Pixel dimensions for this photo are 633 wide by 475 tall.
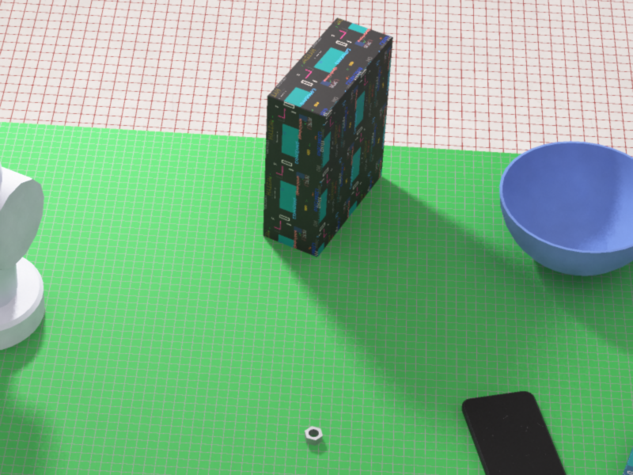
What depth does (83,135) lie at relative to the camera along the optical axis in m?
2.291

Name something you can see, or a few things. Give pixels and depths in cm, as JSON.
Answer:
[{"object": "nut", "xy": [315, 432], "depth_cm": 197.0}]

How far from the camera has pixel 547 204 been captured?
87.18 inches

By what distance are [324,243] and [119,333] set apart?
9.94 inches

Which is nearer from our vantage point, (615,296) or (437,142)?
(615,296)

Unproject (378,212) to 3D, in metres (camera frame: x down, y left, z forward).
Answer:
(-0.028, -0.069, 2.215)

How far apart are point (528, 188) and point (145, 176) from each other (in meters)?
0.428

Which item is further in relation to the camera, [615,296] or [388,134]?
[388,134]

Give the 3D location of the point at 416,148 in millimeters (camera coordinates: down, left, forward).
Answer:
(-102, -115, 2298)

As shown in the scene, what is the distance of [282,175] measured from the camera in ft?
6.911

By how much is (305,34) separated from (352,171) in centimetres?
151.2

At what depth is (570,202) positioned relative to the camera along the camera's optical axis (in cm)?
222.0

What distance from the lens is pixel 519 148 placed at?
3432 millimetres

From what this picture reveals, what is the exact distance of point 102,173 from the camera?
2244mm

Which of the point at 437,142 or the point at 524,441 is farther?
the point at 437,142

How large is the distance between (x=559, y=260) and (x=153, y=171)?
0.474 m

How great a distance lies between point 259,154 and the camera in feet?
7.477

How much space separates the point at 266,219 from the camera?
2161 mm
